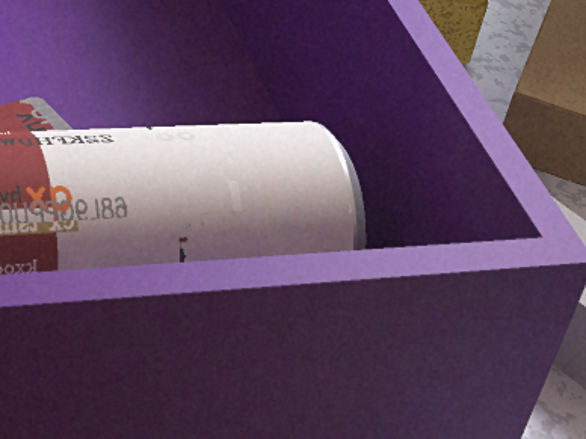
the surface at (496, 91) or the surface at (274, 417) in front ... surface at (274, 417)
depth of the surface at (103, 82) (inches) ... 17.9
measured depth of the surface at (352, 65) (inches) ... 15.9
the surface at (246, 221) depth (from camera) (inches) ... 13.5
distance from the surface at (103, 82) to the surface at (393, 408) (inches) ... 6.9
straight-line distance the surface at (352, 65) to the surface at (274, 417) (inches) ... 4.9
